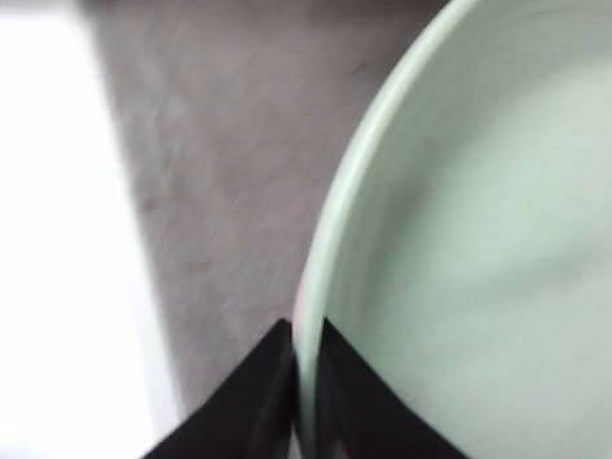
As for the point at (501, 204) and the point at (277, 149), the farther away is the point at (277, 149).
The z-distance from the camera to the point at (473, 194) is 13.5 centimetres.
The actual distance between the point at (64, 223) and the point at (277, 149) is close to 12.2 centimetres.
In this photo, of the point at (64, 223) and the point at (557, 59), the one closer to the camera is the point at (557, 59).
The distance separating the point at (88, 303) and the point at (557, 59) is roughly 23.9 centimetres.
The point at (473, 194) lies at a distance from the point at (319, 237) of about 5.2 centimetres.
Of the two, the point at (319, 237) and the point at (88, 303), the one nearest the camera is the point at (319, 237).
